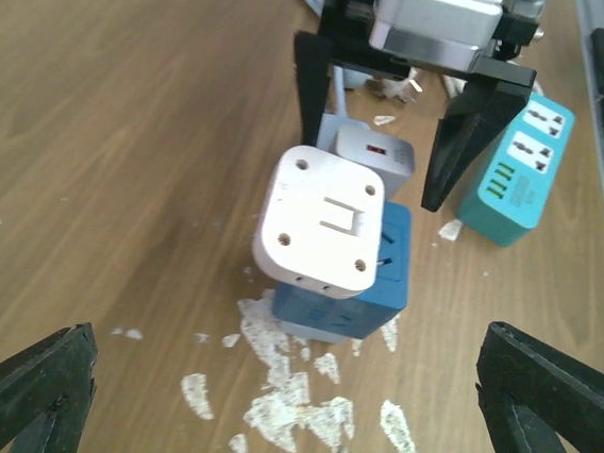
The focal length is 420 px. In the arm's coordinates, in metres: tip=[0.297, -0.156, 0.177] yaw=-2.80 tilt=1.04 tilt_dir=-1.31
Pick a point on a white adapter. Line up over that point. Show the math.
White adapter: pixel (317, 235)
Where the gripper would land: (243, 425)
Error right in the picture ~ 0.024 m
Error up in the picture ~ 0.064 m
Picture right, in the arm's axes = (cos(yaw), sin(yaw)) = (cos(-2.80), sin(-2.80)) = (-0.942, -0.335)
Picture up, in the arm's axes = (-sin(yaw), cos(yaw)) = (0.335, -0.942)
Move = error right * picture right + error up * picture up = 0.024 * (-0.942, -0.335) + 0.064 * (0.335, -0.942) = (-0.001, -0.068) m
New position = tip + move = (0.297, -0.156) + (-0.001, -0.068) = (0.296, -0.224) m
Distance to move = sqrt((-0.001)**2 + (-0.068)**2) = 0.068 m
Lined up before moving (within 0.02 m)? 0.068 >= 0.02, so no
